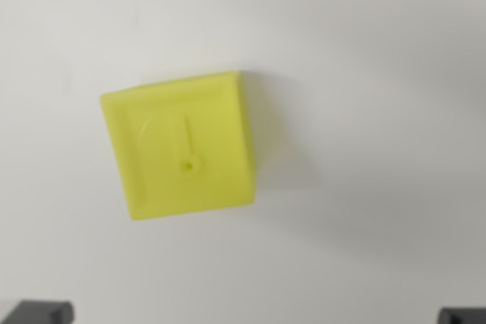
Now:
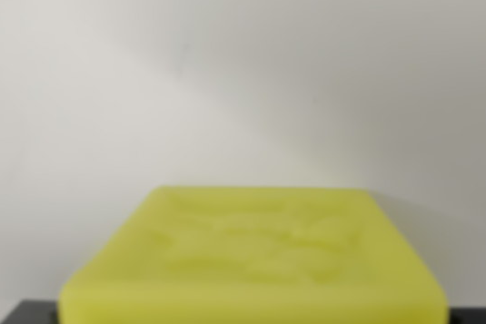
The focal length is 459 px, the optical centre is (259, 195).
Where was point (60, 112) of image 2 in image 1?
[85, 55]
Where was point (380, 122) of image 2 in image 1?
[237, 33]
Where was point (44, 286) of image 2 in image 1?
[91, 148]
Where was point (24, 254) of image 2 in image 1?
[79, 132]
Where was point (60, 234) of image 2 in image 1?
[95, 119]
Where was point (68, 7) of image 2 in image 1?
[81, 3]
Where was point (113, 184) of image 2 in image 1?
[116, 87]
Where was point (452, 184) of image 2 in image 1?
[280, 58]
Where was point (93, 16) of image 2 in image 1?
[93, 5]
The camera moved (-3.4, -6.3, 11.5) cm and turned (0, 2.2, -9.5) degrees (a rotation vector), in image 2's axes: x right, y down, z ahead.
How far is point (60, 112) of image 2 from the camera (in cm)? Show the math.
Same point in image 1: (85, 55)
Lens distortion: small
Without the rotation = (85, 55) rotated by (0, -2.2, 9.5) degrees = (91, 24)
Shift in y = 24 - 112 = -88 px
Pixels from centre = 24 - 195 = -171 px
Depth = (focal length × move down - pixels from centre × move ahead) / shift = (459 × (-6.3) - (-171) × 11.5) / (-88) = (-2891.7 - (-1966.5)) / (-88) = -925.2 / (-88) = 10.5 cm
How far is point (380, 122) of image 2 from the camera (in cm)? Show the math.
Same point in image 1: (237, 33)
Lens distortion: small
Without the rotation = (237, 33) rotated by (0, -2.2, 9.5) degrees = (246, 30)
Shift in x = 246 - 380 = -134 px
Pixels from centre = 246 - 259 = -13 px
Depth = (focal length × move right - pixels from centre × move ahead) / shift = (459 × (-3.4) - (-13) × 11.5) / (-134) = (-1560.6 - (-149.5)) / (-134) = -1411.1 / (-134) = 10.5 cm
